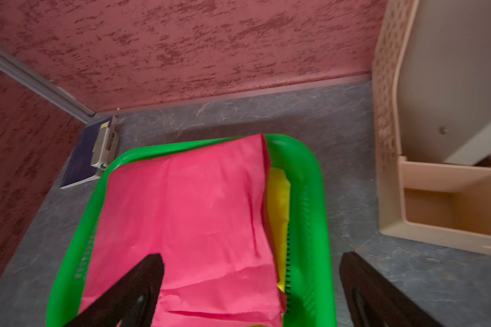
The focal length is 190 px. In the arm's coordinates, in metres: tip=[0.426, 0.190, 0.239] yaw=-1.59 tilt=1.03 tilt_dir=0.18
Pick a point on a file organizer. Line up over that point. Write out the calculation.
File organizer: pixel (390, 106)
Going straight down, the gripper lands at: (296, 274)
Gap right in the picture ≈ 0.150 m
Gap up in the picture ≈ 0.179 m
Picture right, in the arm's axes = (cos(yaw), sin(yaw)) = (cos(-1.59), sin(-1.59)) = (-0.019, -1.000)
Picture up, in the arm's axes = (-sin(yaw), cos(yaw)) = (1.000, -0.019)
Move = gap right × picture right + gap up × picture up = 0.150 × (-0.019, -1.000) + 0.179 × (1.000, -0.019) = (0.176, -0.153) m
Target = tip + move = (0.426, 0.190) + (0.176, -0.153) = (0.602, 0.037) m
Distance to move = √(0.176² + (-0.153)²) = 0.233 m
Lined up before the move (within 0.02 m)? 0.233 ≥ 0.02, so no
